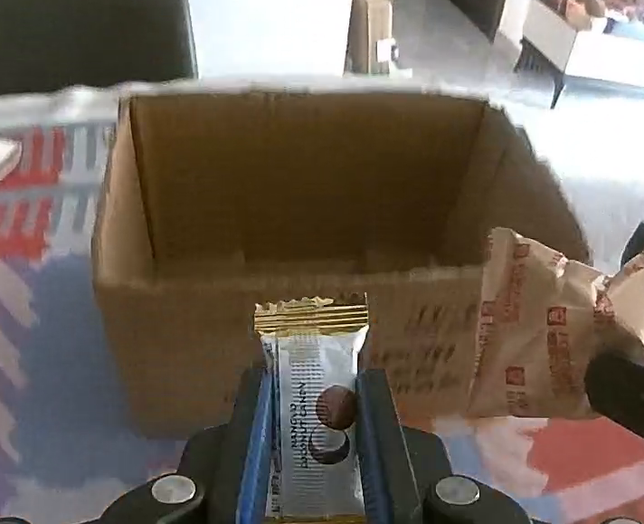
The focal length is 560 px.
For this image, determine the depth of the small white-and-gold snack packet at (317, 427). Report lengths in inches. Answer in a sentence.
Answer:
From the viewpoint of this photo, the small white-and-gold snack packet at (317, 427) is 4.6 inches away.
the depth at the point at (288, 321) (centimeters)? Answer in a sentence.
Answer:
Along the camera's viewing axis, the point at (288, 321) is 12.8 centimeters out.
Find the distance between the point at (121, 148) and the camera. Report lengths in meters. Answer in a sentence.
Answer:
The z-distance from the camera to the point at (121, 148) is 0.278 meters.
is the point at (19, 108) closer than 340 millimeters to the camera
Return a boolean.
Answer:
false
